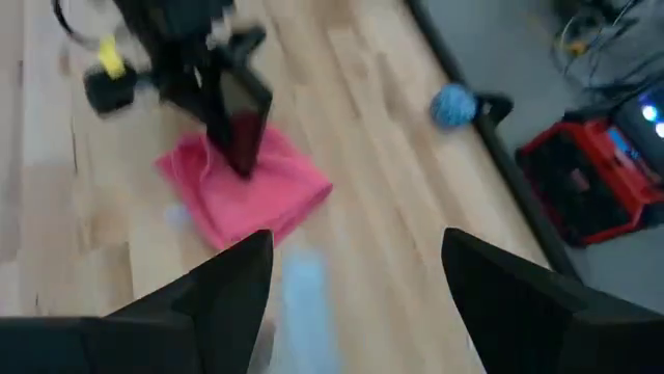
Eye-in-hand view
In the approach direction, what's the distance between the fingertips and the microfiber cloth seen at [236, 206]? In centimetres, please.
24.5 centimetres
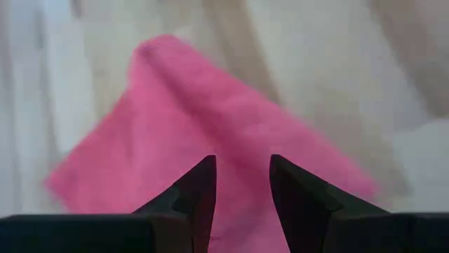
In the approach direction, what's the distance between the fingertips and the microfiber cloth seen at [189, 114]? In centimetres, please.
4.1 centimetres
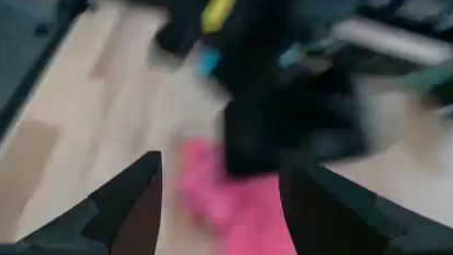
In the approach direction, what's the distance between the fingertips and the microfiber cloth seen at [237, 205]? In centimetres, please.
22.5 centimetres
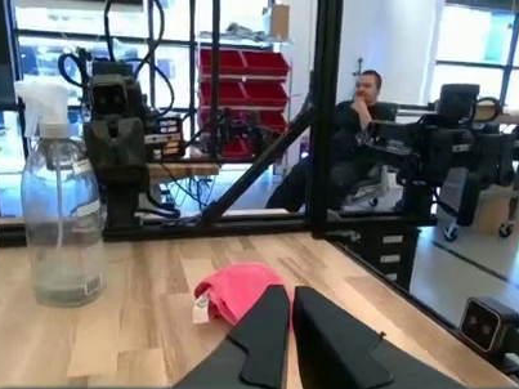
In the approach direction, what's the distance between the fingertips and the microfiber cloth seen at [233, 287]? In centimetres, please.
34.5 centimetres
